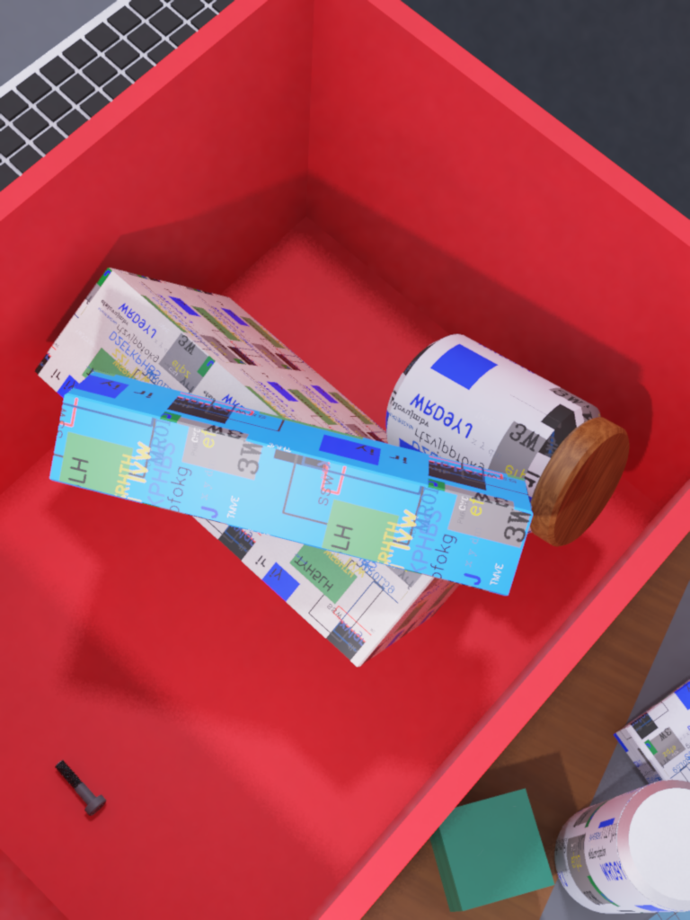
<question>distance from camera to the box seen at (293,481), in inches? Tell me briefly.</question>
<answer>The camera is separated from the box seen at (293,481) by 19.6 inches.</answer>
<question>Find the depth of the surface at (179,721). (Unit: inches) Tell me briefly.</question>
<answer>The range from the camera to the surface at (179,721) is 25.6 inches.</answer>
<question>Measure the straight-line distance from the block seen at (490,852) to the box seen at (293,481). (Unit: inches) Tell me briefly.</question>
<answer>Between the block seen at (490,852) and the box seen at (293,481), the distance is 8.8 inches.</answer>
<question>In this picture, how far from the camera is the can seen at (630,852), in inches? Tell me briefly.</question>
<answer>Measured from the camera, the can seen at (630,852) is 20.2 inches away.</answer>
